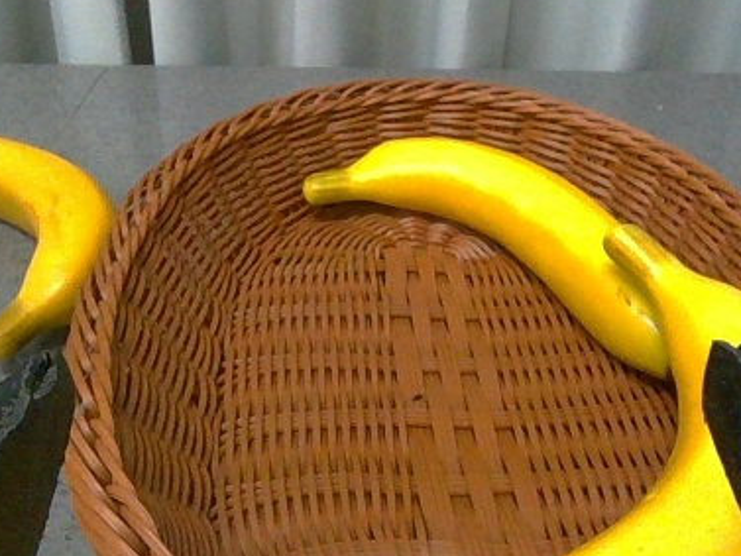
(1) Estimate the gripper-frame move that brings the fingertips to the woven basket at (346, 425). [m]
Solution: The hand-frame displacement from the fingertips to the woven basket at (346, 425) is 0.008 meters right, 0.144 meters down and 0.125 meters forward.
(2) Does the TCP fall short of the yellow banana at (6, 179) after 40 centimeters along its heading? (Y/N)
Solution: N.
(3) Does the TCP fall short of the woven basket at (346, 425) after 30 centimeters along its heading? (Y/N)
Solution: N.
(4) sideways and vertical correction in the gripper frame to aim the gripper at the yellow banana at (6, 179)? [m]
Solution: The gripper should go 0.156 meters left and 0.121 meters down.
